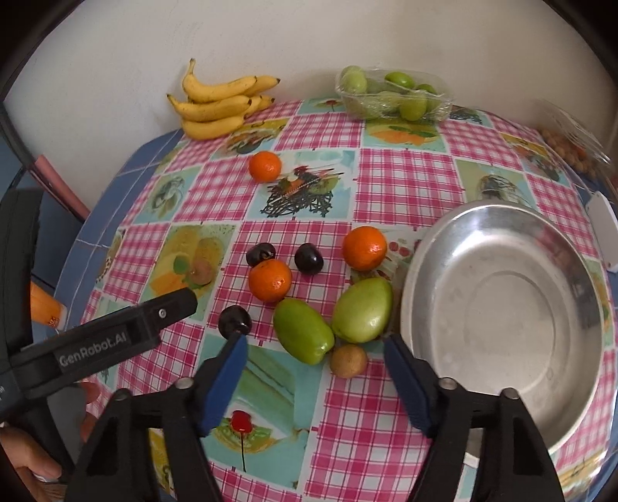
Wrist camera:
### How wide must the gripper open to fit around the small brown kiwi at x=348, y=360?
1.0 inches.

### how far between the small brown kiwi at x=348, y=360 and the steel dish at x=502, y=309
5.7 inches.

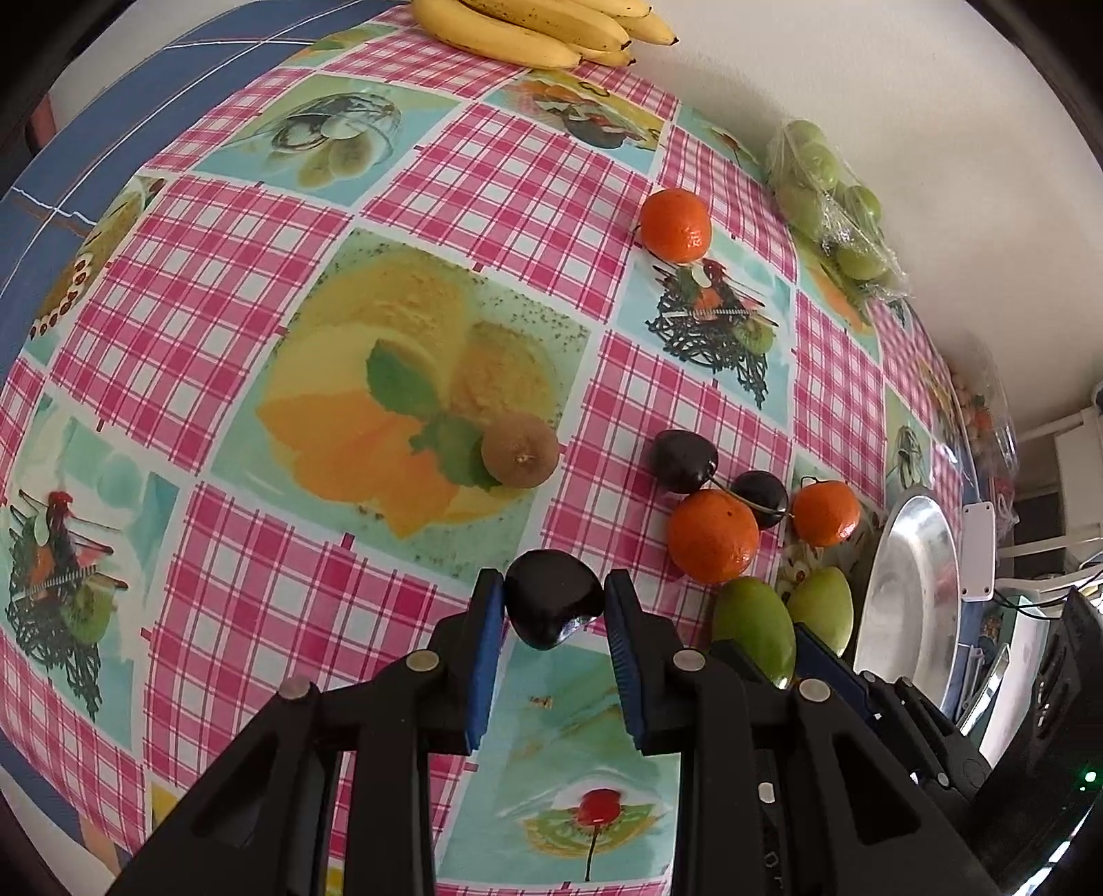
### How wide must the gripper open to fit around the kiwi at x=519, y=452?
1.0 inches.

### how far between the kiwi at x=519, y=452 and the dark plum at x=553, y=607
1.9 inches.

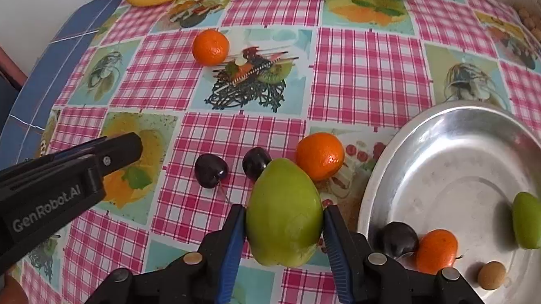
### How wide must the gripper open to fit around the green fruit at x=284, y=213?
1.4 inches.

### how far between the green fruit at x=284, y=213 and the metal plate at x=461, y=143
7.3 inches.

